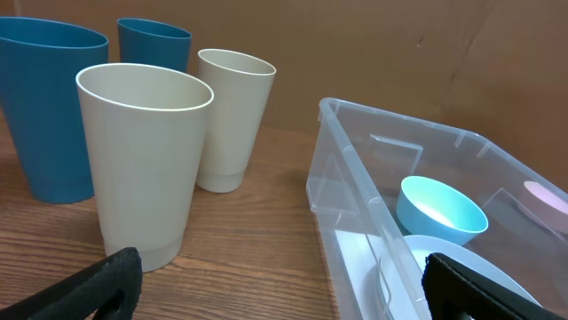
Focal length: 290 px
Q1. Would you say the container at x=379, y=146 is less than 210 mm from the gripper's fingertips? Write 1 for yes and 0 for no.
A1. 0

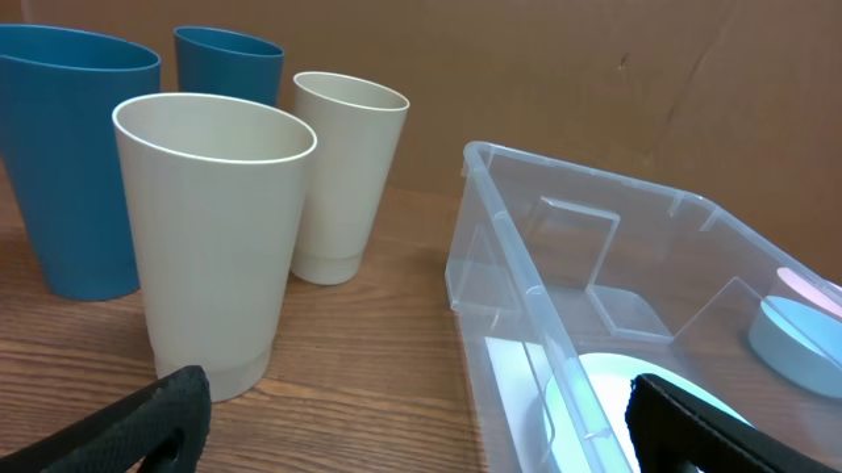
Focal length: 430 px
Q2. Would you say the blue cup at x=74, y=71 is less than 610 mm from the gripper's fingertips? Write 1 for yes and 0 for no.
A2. 1

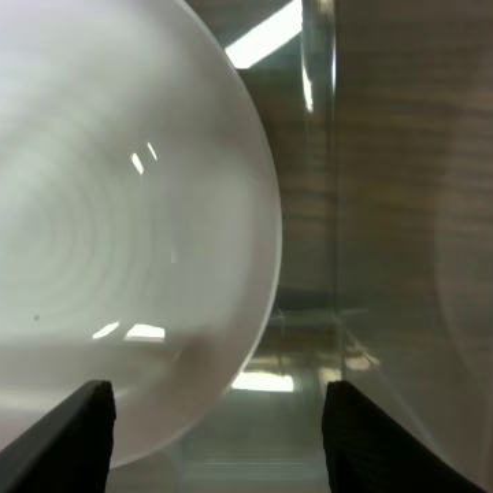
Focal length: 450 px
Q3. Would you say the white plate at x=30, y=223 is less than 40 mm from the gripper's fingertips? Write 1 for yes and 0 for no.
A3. 0

